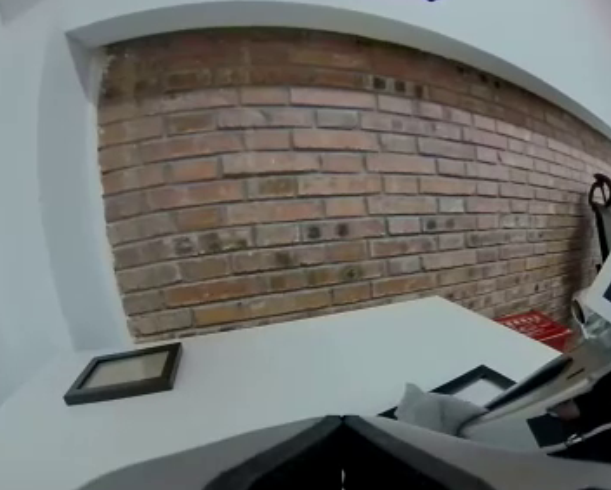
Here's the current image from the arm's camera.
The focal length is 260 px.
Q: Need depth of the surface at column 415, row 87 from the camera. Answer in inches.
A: 28.0 in.
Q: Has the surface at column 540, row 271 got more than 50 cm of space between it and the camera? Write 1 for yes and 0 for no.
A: 1
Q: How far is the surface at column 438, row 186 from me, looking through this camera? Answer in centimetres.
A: 74.8 cm.
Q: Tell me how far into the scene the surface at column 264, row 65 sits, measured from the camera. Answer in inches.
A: 24.6 in.
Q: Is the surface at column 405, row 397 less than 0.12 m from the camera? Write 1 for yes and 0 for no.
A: 0
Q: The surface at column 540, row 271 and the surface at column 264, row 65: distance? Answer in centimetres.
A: 129.6 cm.
